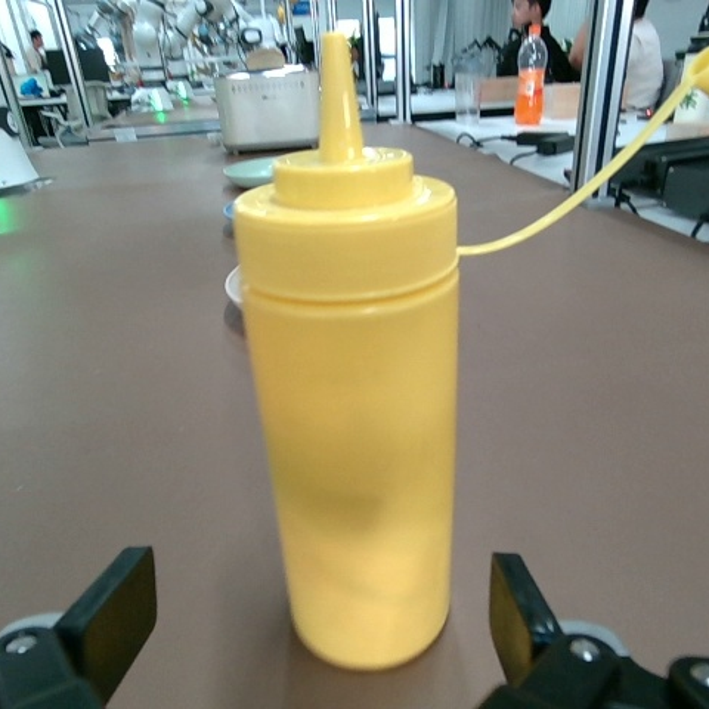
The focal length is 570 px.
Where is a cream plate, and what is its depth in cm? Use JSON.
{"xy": [251, 173], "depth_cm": 104.6}
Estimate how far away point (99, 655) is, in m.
0.119
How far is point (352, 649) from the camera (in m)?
0.192
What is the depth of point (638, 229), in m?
0.672
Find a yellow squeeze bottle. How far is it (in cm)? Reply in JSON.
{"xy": [347, 244], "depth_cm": 12.9}
